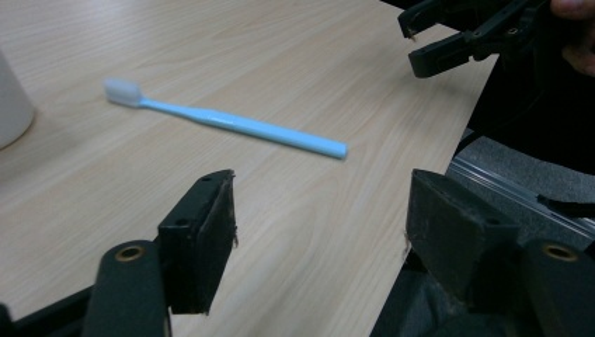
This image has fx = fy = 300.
Prompt: Please report the distance between the lens and pixel 23,287.
Response: 5.4 inches

Prompt: What is the distance between the camera and pixel 519,205?
Response: 44.7 inches

Prompt: Depth of pixel 310,45 from the viewer?
Response: 13.5 inches

Prompt: Which of these is closer to the viewer: pixel 35,254 or pixel 526,167?
Response: Pixel 35,254

Prompt: How far is it from pixel 526,167 over to pixel 519,205?
Response: 9.8 inches

Prompt: Checking: how far is pixel 345,232 from my camera right now?
Response: 7.2 inches

